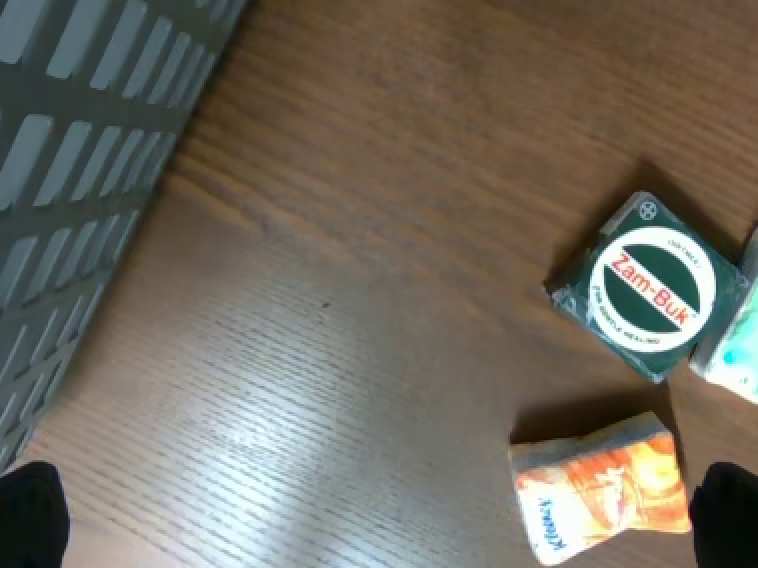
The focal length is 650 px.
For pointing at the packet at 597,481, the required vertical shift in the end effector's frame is down.
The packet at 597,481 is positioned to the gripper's right.
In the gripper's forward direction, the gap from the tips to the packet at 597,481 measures 5.8 in.
